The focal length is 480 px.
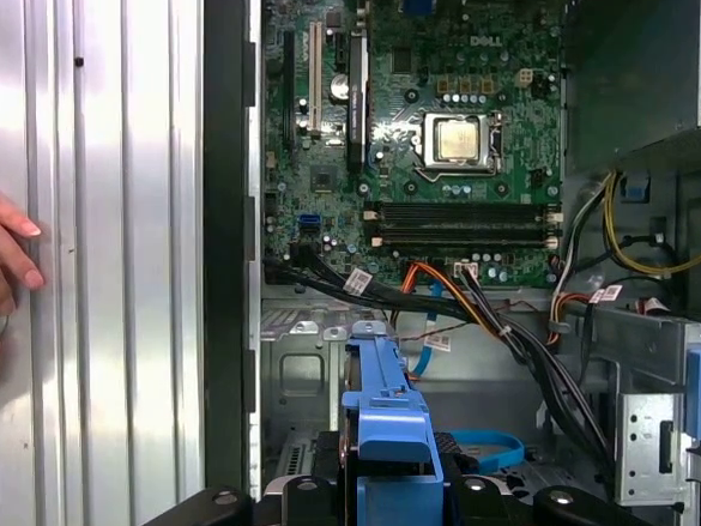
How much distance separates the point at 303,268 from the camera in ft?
1.17

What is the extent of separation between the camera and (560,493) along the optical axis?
0.354ft

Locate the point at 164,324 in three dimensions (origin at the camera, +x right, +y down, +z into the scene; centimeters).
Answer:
(-16.0, 5.3, 40.7)

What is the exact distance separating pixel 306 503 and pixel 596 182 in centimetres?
39.5

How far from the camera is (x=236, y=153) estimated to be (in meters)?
0.23

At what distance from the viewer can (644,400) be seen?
0.819 ft

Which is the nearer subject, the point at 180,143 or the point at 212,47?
the point at 212,47

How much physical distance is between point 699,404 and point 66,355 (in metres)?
0.46

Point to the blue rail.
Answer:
[387, 416]

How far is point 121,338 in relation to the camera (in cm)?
40.7

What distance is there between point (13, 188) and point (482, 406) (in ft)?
1.46

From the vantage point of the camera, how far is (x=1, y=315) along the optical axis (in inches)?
15.42

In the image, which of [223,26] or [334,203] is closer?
[223,26]

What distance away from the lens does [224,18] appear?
0.23 metres

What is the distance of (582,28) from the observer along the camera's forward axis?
38.0 centimetres

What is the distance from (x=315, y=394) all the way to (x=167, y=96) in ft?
0.94

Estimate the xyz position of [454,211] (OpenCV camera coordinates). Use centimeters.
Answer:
(8.5, -4.2, 38.8)

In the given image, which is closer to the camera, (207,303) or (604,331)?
(207,303)
